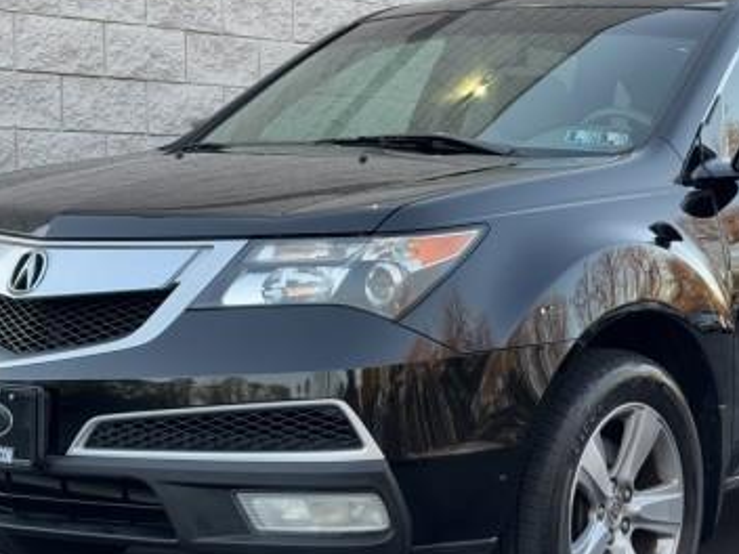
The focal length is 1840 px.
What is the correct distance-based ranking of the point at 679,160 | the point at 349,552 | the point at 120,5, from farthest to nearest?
the point at 120,5, the point at 679,160, the point at 349,552

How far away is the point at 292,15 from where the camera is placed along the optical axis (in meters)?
8.65

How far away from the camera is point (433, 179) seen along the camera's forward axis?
4397 millimetres

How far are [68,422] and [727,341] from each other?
5.76 feet

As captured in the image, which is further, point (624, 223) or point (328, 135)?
point (328, 135)

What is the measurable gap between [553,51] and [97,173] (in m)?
1.36

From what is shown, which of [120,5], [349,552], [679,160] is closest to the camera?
[349,552]

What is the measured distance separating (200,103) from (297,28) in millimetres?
733

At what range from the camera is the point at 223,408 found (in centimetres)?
401

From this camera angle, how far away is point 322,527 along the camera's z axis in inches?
159

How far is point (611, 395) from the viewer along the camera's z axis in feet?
14.4

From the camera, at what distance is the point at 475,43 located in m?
5.48

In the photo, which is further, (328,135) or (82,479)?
(328,135)

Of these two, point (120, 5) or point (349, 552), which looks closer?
point (349, 552)

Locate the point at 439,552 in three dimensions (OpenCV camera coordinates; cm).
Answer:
(16, 61, 409)

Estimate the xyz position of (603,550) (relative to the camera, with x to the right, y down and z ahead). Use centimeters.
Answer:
(57, 67, 445)

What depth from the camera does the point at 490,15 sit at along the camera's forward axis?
5723 mm

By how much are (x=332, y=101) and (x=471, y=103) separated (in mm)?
587

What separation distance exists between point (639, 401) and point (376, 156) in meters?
0.97

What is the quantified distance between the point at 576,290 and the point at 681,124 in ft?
2.71

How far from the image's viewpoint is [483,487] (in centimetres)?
410

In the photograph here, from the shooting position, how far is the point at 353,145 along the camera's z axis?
5.13 meters

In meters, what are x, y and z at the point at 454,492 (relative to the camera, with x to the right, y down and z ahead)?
(0.19, 0.48, 4.07)
